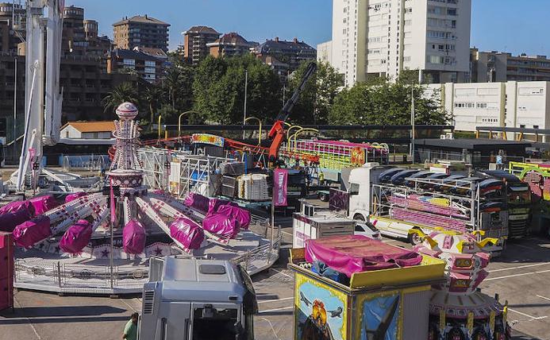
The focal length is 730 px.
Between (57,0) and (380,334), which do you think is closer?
(380,334)

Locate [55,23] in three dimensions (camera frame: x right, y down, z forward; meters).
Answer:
(-11.20, -7.45, 37.54)

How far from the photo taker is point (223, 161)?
39914 mm

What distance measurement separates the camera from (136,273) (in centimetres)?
2260

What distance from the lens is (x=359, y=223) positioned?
28541 millimetres

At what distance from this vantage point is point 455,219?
2916cm

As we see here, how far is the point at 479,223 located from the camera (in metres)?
28.5

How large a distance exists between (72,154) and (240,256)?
155 feet

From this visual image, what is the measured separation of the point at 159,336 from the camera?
36.4 feet

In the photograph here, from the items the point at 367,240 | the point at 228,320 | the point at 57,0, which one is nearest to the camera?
the point at 228,320

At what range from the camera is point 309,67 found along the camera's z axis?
65035 millimetres

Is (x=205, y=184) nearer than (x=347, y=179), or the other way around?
(x=205, y=184)

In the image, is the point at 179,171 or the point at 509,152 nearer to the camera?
the point at 179,171

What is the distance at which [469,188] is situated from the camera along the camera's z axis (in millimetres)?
29366

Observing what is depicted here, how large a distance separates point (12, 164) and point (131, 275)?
5224cm

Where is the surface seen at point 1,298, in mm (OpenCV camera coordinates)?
(-7047, 3316, 18845)

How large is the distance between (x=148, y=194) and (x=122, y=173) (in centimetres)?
130

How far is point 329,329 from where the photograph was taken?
40.2 feet

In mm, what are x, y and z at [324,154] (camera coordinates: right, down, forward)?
(3683, -1142, 54201)

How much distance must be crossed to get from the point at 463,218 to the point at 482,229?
91 cm

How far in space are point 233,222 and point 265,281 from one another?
272 centimetres

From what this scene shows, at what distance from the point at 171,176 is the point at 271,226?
11905 millimetres

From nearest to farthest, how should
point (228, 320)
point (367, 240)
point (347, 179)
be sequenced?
1. point (228, 320)
2. point (367, 240)
3. point (347, 179)
